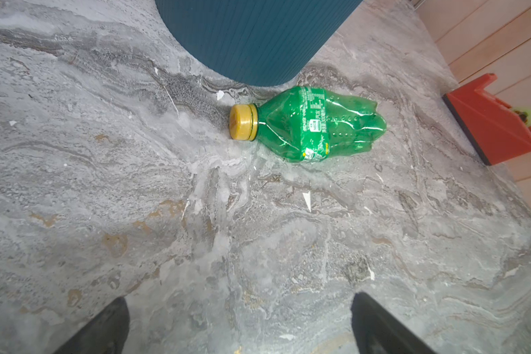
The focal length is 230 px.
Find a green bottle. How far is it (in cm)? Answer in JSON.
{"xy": [312, 123], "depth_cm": 21.3}
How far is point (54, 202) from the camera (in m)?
0.144
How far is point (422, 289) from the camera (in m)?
0.246
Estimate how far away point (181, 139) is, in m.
0.195
